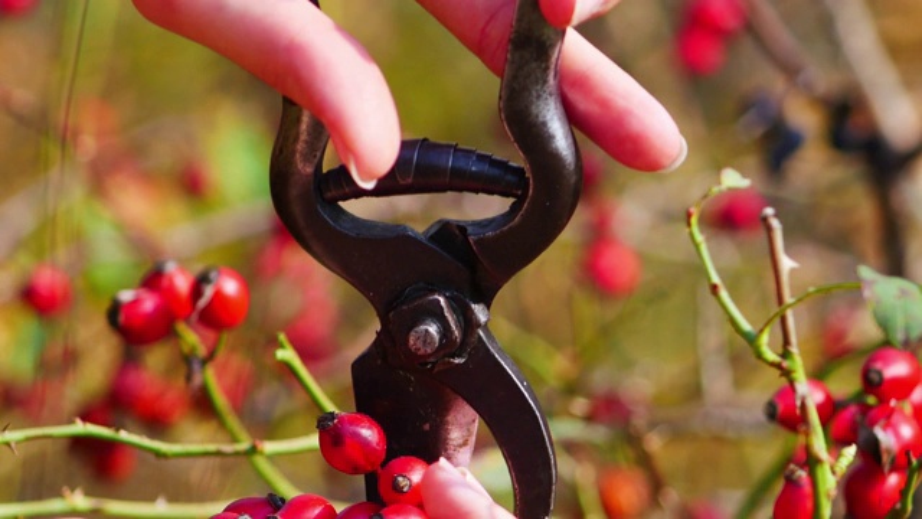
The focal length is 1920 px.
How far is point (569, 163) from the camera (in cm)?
35.4
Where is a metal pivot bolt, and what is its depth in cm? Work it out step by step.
Location: (425, 329)
Endpoints: (395, 348), (454, 310)
Apparent size = √((454 − 395)² + (348 − 310)²) = 70 px
True size ≈ 1.3 cm
Distance = focal length × true size ÷ apparent size = 1920 × 1.3 ÷ 70 = 35.7 cm
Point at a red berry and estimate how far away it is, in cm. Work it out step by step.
Location: (793, 408)
Endpoints: (765, 413), (833, 400)
Apparent size = √((833 − 765)² + (413 − 400)²) = 69 px
True size ≈ 1.5 cm
Distance = focal length × true size ÷ apparent size = 1920 × 1.5 ÷ 69 = 41.7 cm
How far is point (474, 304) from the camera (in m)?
0.37
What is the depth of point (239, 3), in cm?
34.1
